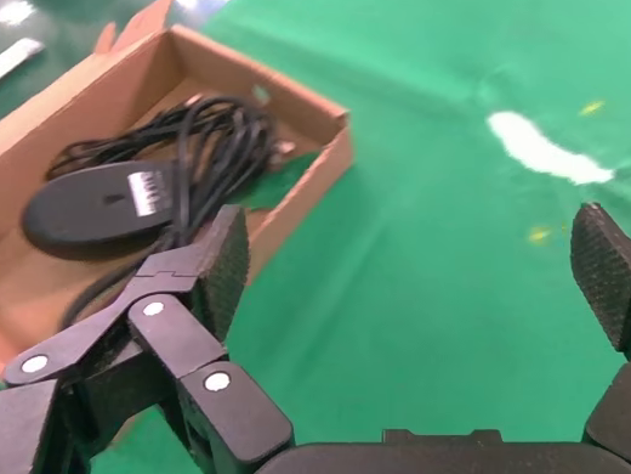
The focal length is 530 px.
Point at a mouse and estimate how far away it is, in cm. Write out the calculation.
Position in the image: (94, 207)
Edge pixels: (22, 227), (172, 197)
Span in the image = √((172 − 22)² + (227 − 197)²) = 153 px
True span ≈ 9.1 cm
Depth = focal length × true span ÷ span in the image = 530 × 9.1 ÷ 153 = 31.5 cm
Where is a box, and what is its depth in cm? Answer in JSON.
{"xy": [314, 168], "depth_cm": 34.2}
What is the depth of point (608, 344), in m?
0.319
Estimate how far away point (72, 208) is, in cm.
33.5
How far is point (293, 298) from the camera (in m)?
0.340
